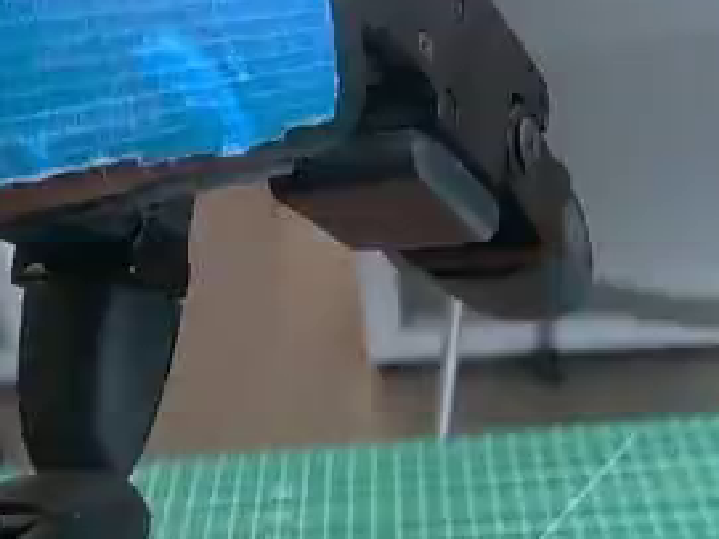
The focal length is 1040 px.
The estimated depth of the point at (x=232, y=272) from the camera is 199.1 centimeters.
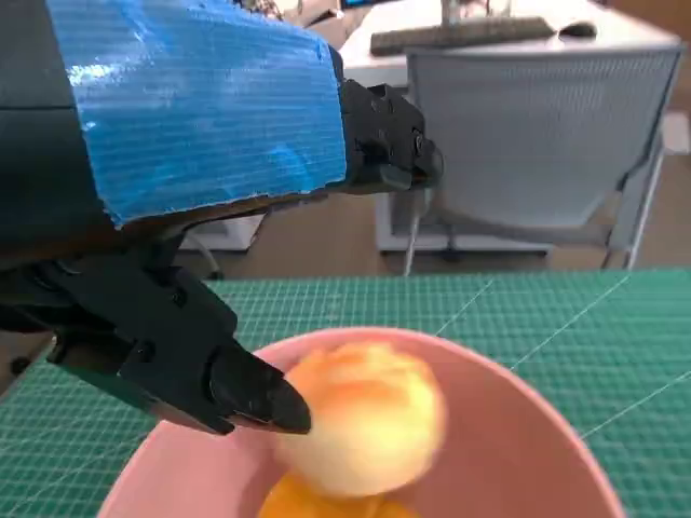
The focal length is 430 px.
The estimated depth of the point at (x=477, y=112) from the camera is 83.3 centimeters.
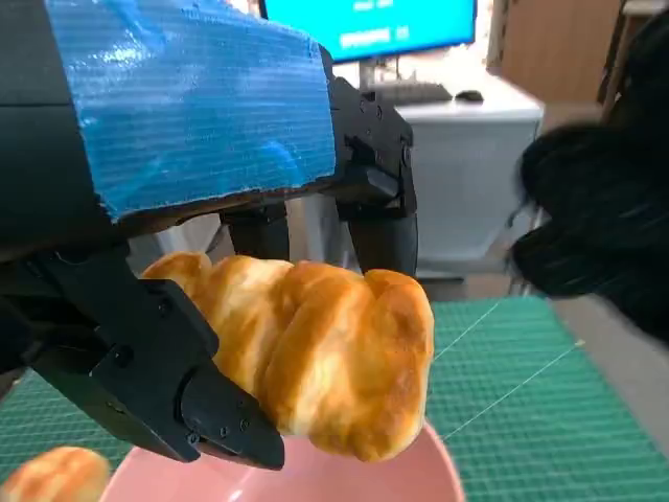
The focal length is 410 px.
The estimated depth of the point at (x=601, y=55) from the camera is 253.5 centimeters.
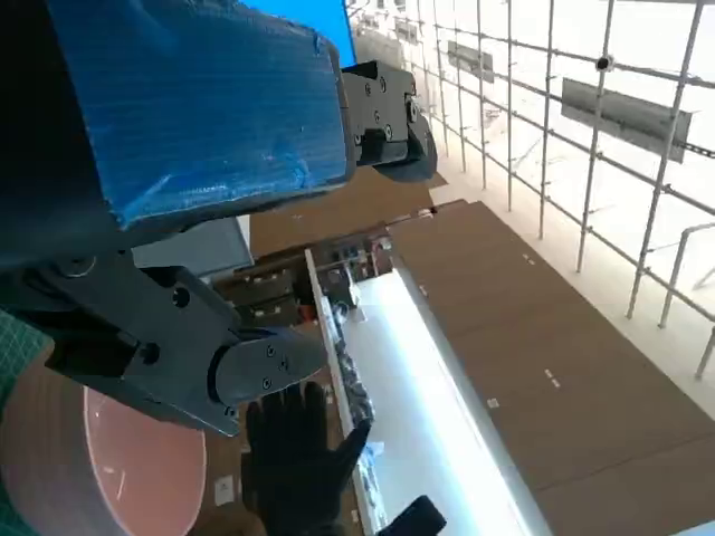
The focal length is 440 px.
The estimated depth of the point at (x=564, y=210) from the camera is 330.4 centimeters.
